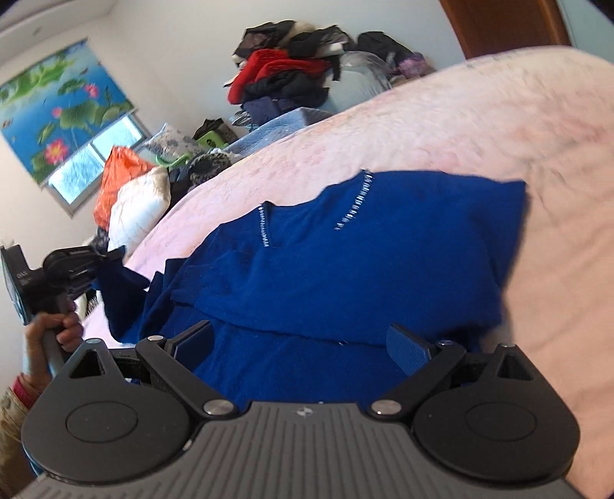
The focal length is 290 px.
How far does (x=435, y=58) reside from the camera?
64.15 inches

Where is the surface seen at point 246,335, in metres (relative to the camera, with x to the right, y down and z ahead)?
(-0.058, 0.081, 0.280)

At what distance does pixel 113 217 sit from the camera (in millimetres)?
912

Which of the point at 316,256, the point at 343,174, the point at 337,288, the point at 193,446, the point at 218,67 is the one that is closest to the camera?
the point at 193,446

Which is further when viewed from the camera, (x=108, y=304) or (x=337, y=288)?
(x=108, y=304)

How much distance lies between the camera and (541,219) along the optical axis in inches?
6.89

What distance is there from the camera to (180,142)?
220.7 cm

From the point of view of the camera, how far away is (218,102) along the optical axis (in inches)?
97.99

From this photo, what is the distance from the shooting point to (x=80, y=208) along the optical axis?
5.889 ft

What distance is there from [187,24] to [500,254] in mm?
2980

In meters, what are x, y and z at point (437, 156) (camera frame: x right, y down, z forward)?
(0.168, -0.126, 0.314)

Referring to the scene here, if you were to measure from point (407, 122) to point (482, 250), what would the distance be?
1.078 feet

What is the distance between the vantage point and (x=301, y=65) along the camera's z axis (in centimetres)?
152.2

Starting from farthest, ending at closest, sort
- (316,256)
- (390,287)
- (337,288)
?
(316,256) > (337,288) > (390,287)

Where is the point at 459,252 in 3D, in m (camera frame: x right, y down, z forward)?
(0.121, -0.003, 0.198)

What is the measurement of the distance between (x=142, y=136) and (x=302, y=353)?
9.524ft

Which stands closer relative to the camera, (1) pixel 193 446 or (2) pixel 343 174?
(1) pixel 193 446

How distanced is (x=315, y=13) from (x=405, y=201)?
2.261m

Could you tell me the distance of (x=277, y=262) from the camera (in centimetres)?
33.8

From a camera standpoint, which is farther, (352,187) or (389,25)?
(389,25)

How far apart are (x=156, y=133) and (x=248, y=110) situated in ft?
4.468

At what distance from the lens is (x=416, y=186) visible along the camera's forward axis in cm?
29.0

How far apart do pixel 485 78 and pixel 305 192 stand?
0.421 m
